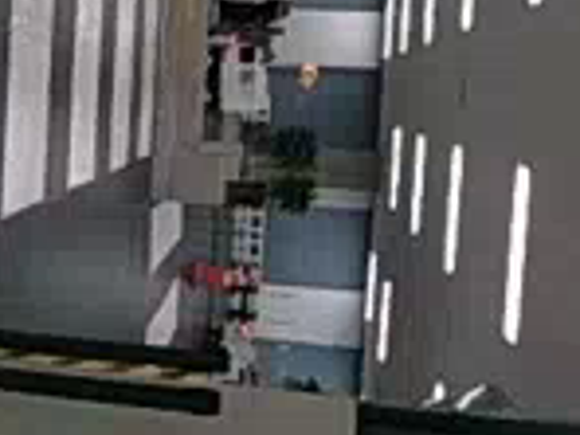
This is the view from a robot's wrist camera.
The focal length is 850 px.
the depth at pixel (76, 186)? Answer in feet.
13.4 ft
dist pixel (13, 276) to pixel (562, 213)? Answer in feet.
11.8 ft
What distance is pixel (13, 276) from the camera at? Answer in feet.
10.6 ft
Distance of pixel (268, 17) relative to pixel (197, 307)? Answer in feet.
12.0 ft
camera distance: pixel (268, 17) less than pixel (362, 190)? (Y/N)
Y
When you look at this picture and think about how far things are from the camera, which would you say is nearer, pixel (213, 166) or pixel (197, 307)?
pixel (213, 166)
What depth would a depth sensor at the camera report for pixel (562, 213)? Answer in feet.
18.4 ft
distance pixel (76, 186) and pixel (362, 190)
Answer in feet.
32.6 ft
